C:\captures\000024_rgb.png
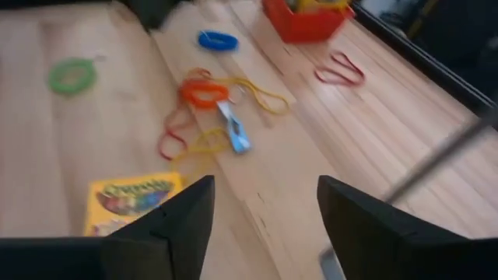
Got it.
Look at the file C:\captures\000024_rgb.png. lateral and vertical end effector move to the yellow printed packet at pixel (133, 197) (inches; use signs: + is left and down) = (+4.0, +2.2)
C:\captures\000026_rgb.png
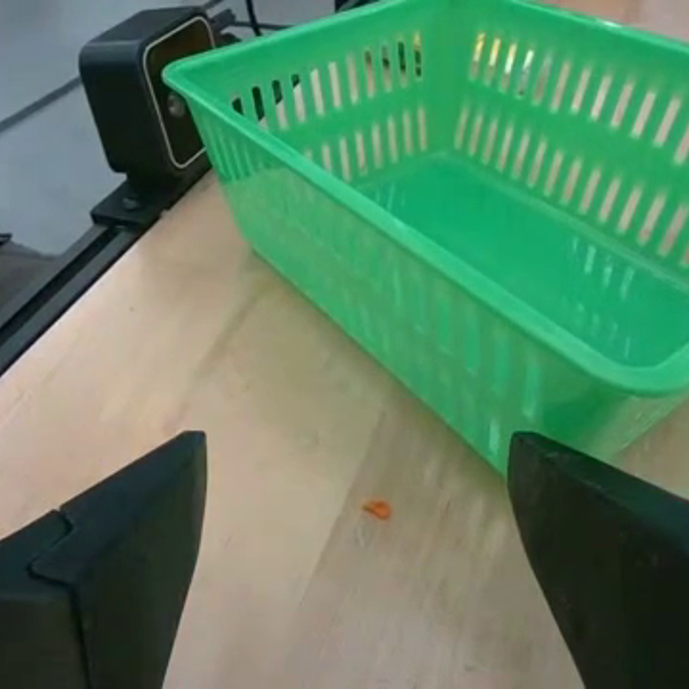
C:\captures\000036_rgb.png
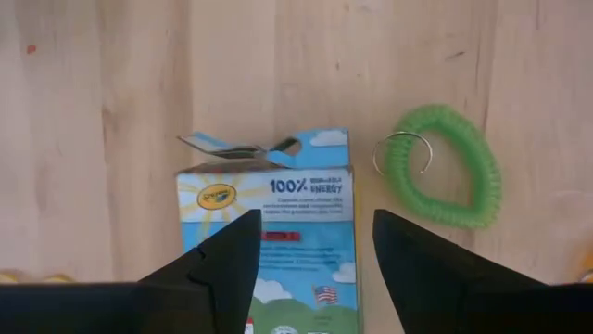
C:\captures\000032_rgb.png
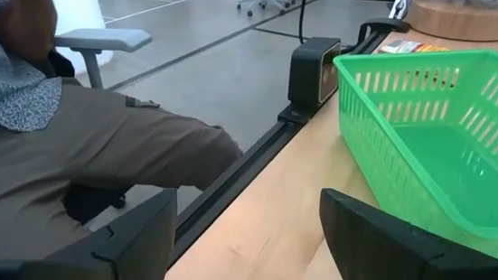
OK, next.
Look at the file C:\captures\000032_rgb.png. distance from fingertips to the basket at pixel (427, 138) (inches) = 7.2
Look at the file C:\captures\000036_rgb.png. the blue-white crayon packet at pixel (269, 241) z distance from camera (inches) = 4.4
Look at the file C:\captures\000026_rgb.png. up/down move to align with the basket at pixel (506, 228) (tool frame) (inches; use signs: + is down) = -0.8
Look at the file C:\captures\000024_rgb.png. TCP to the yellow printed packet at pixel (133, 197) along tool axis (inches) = 3.0
